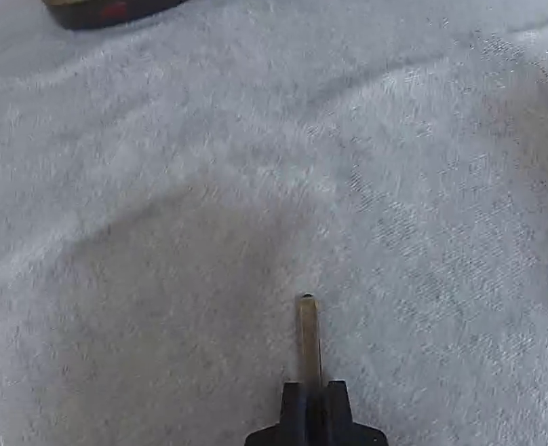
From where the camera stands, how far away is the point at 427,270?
0.475 ft

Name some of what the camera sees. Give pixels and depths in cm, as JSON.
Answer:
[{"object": "thin metal chopstick", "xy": [309, 339], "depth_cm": 13.6}, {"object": "cloth-covered table", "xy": [172, 162], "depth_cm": 18.1}]

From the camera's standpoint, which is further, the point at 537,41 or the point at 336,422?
the point at 537,41

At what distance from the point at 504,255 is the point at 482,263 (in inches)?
0.42

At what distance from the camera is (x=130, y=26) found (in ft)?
0.796

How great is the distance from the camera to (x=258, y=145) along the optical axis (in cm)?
17.9

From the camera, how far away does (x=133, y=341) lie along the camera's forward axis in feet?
0.474

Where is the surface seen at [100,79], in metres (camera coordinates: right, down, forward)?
(-0.102, -0.087, 0.219)

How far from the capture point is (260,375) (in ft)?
0.439

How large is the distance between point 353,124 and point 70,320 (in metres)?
0.146

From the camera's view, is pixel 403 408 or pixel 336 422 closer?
pixel 336 422

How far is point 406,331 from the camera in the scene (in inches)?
5.32

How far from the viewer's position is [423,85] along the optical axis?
7.43 inches

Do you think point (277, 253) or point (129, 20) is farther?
point (129, 20)

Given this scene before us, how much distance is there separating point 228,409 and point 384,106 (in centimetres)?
14.4

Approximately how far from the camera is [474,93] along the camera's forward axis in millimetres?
185

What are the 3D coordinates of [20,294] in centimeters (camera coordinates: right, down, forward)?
(-11.4, 2.7, 16.0)

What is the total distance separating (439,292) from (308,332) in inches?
1.97
